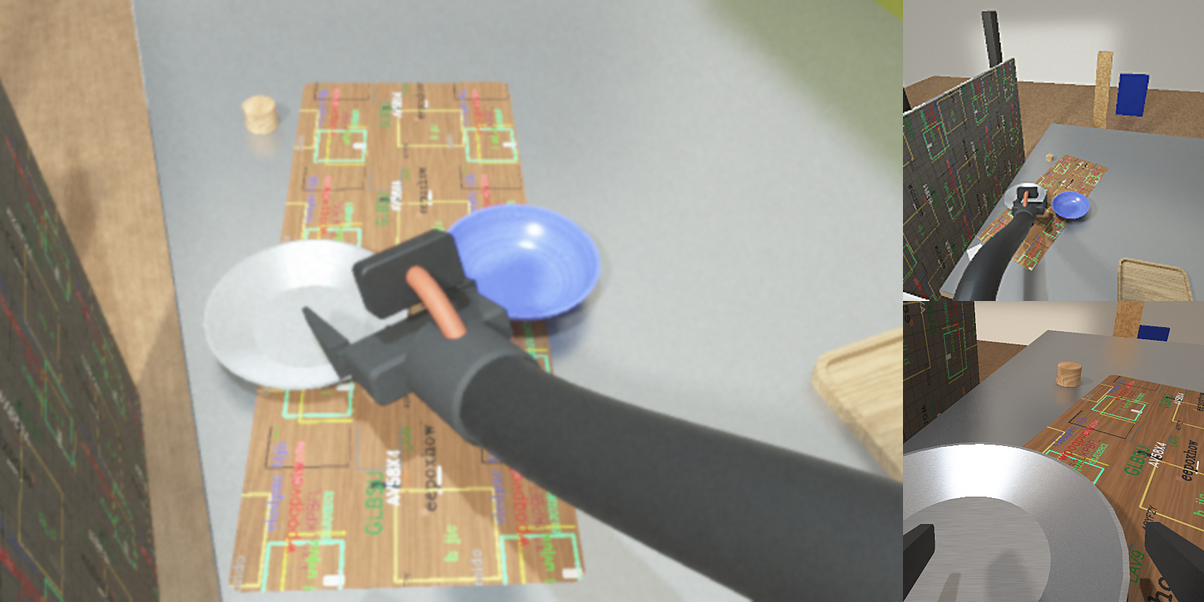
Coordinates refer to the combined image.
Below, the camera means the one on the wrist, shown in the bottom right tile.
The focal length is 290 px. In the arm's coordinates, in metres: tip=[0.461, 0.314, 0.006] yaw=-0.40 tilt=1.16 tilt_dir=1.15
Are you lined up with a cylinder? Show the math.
Cylinder: pixel (1068, 374)
Going straight down, the gripper lands at: (1037, 586)
Error right in the picture ≈ 0.039 m
Error up in the picture ≈ 0.298 m
Picture right, in the arm's axes = (cos(yaw), sin(yaw)) = (cos(-0.40), sin(-0.40)) = (0.921, -0.389)
Picture up, in the arm's axes = (-sin(yaw), cos(yaw)) = (0.389, 0.921)
Move = error right * picture right + error up * picture up = 0.039 * (0.921, -0.389) + 0.298 * (0.389, 0.921) = (0.152, 0.259) m
New position = tip + move = (0.461, 0.314) + (0.152, 0.259) = (0.613, 0.573) m
Distance to move = sqrt(0.152^2 + 0.259^2) = 0.300 m
Lined up (within 0.02 m)? 0.300 >= 0.02, so no
